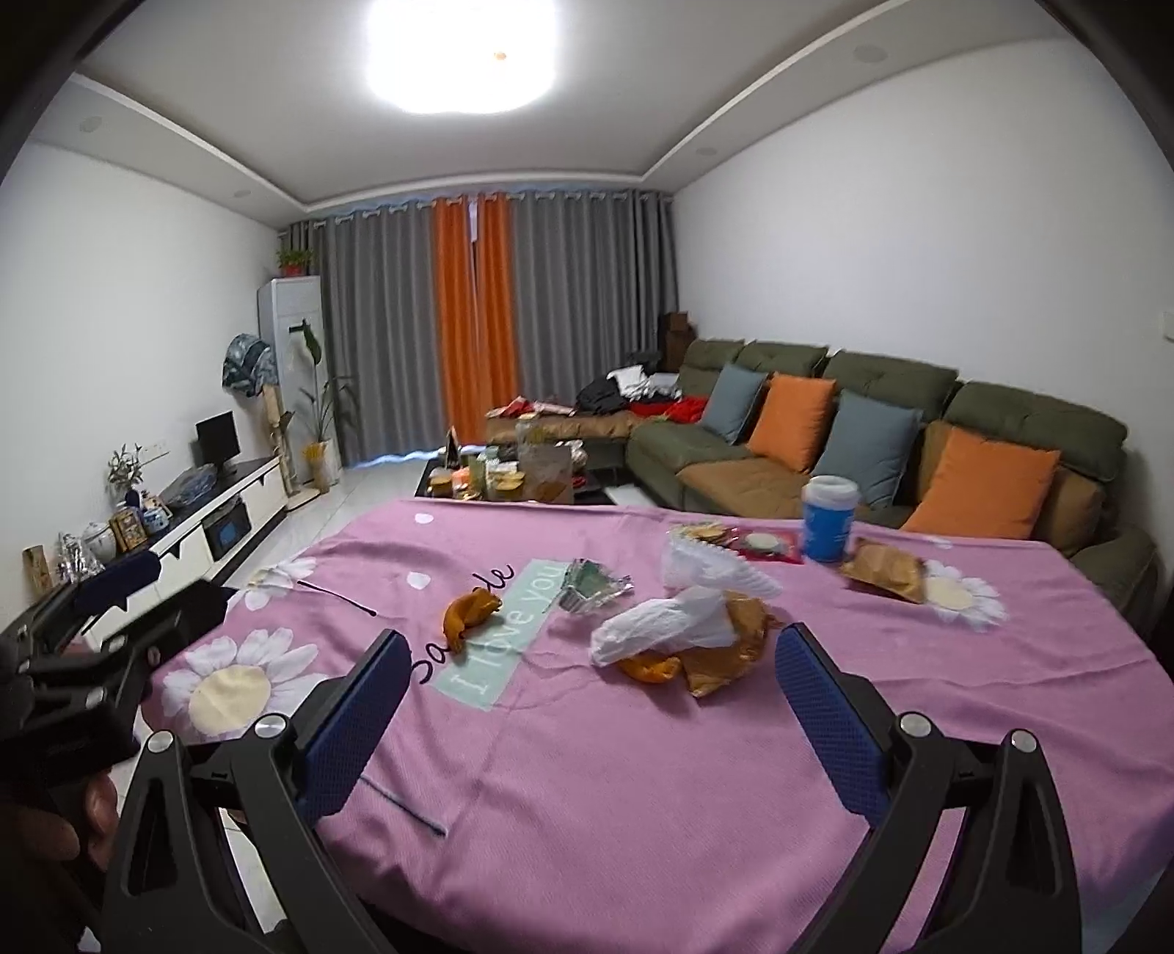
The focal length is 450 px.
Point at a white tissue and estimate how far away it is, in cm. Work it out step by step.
Position in the image: (661, 624)
Edges: (591, 635), (727, 613)
Size in pixels = sqrt((727 - 591)**2 + (635 - 613)**2) = 138 px
Physical size ~ 9.1 cm
Depth = focal length * physical size / size in pixels = 450 * 9.1 / 138 = 29.7 cm
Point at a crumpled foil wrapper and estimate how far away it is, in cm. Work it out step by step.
Position in the image: (595, 584)
Edges: (587, 613), (604, 567)
Size in pixels = sqrt((604 - 587)**2 + (613 - 567)**2) = 49 px
Physical size ~ 3.7 cm
Depth = focal length * physical size / size in pixels = 450 * 3.7 / 49 = 34.0 cm
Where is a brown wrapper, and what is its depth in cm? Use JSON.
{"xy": [734, 650], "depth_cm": 26.4}
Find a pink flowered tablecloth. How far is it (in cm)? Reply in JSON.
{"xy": [661, 771], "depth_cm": 20.3}
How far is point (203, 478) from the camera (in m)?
1.78
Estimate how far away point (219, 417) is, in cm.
207.7
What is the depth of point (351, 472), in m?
3.42
